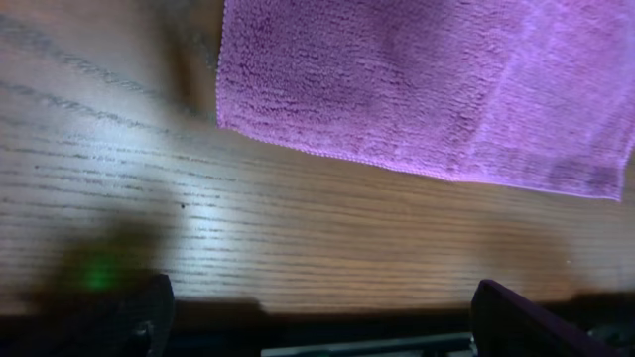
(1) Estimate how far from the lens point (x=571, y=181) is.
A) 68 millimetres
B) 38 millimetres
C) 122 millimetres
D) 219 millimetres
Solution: D) 219 millimetres
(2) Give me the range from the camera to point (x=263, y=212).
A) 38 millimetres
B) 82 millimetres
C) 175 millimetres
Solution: C) 175 millimetres
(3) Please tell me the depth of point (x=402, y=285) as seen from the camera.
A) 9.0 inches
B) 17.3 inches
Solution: A) 9.0 inches
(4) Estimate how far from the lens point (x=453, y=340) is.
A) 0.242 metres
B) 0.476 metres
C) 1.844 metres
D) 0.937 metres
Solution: A) 0.242 metres
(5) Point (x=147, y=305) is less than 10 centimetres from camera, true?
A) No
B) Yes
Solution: B) Yes
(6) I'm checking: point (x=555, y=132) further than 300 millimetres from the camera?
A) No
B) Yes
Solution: A) No
